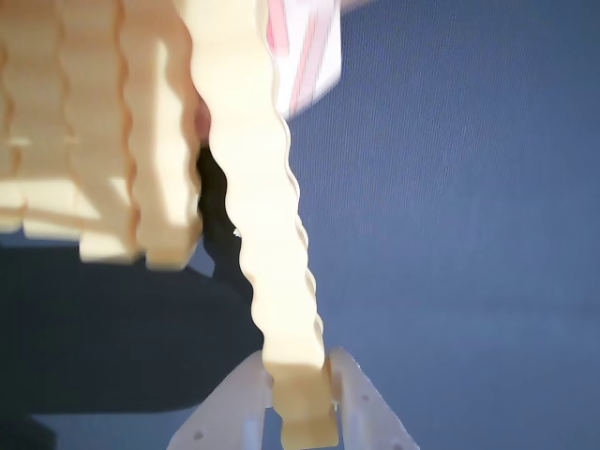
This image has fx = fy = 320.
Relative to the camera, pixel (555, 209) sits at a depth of 10.1 cm.
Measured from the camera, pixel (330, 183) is 9.6 cm away.
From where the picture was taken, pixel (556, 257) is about 10.4 cm away.
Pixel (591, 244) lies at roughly 10.4 cm from the camera.
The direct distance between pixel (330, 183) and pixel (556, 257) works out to 7.8 cm.
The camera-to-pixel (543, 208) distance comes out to 10.0 cm.
